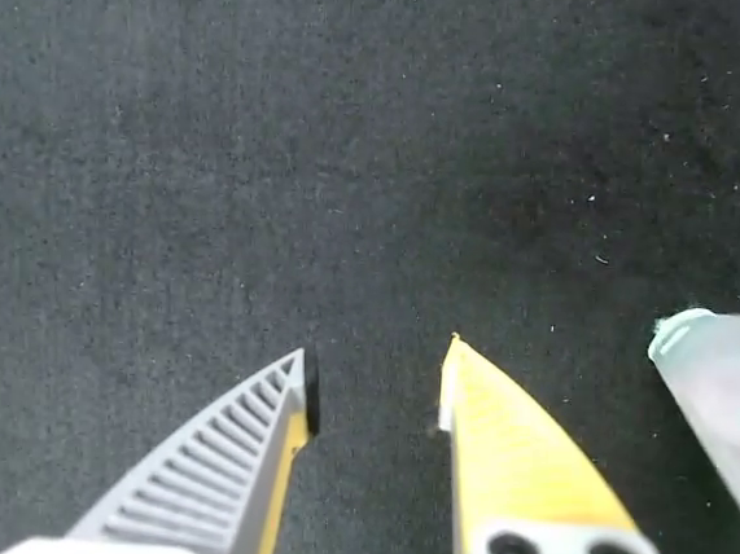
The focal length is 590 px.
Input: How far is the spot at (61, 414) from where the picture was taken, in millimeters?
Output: 219 millimetres
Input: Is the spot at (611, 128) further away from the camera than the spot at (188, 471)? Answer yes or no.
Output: yes
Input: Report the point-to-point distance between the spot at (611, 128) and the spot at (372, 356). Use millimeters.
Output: 118 millimetres
